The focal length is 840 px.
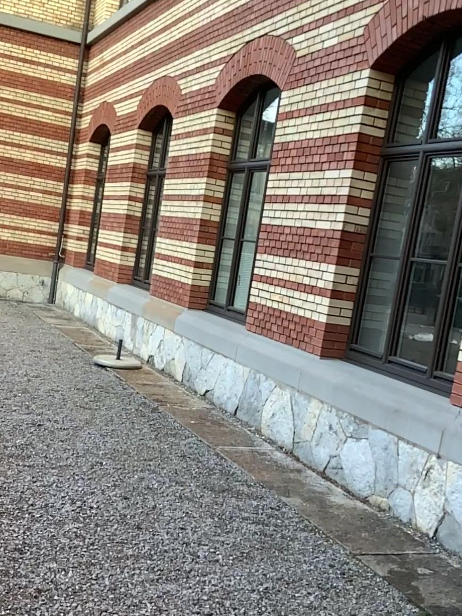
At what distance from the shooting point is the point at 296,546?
4728 mm

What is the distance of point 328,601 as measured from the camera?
13.2 feet

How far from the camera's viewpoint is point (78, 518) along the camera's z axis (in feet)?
15.4

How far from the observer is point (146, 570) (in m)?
4.10

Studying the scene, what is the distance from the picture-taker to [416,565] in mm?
4623

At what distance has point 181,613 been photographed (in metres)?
3.67

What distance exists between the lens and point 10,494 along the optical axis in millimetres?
4883
